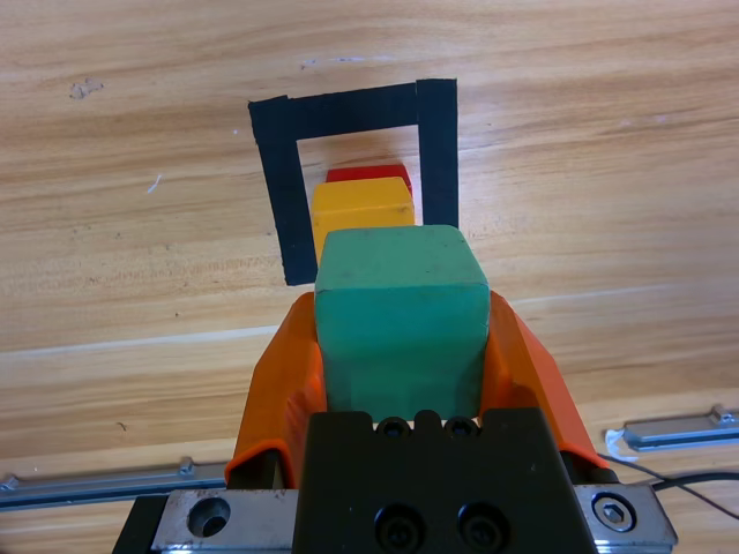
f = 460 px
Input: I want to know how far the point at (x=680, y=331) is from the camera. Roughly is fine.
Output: Around 29 cm.
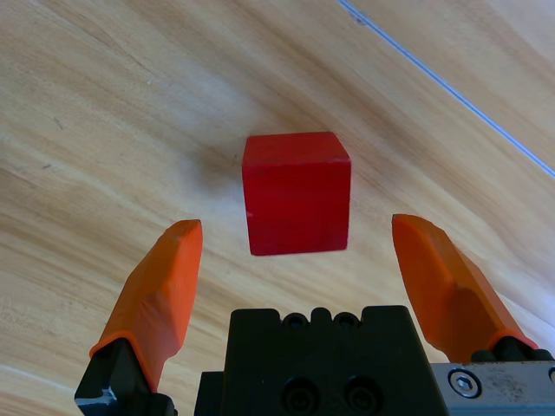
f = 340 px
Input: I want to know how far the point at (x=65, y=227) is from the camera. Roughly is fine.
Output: Around 18 cm.
